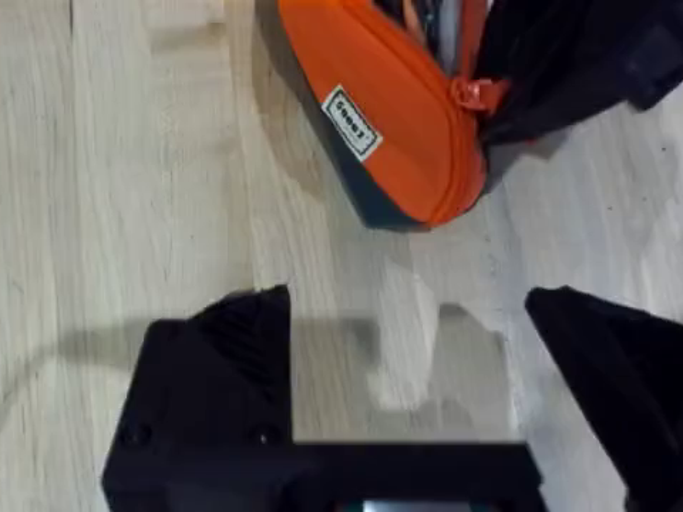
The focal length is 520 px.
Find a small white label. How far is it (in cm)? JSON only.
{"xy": [362, 137], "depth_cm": 26.0}
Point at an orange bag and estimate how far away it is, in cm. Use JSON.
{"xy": [403, 111], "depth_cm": 23.6}
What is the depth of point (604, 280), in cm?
30.6
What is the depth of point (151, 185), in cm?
29.3
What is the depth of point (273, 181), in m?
0.30
